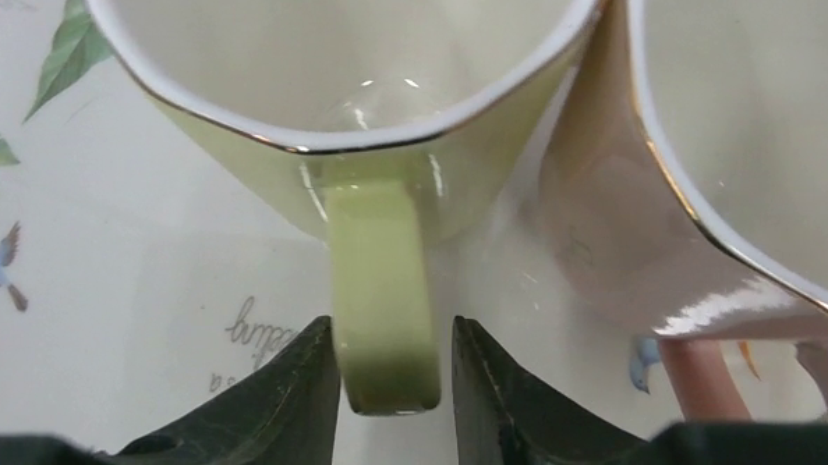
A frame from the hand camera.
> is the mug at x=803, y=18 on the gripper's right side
yes
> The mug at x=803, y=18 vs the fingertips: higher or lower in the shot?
higher
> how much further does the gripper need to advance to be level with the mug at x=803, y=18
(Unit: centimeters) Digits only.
2.5
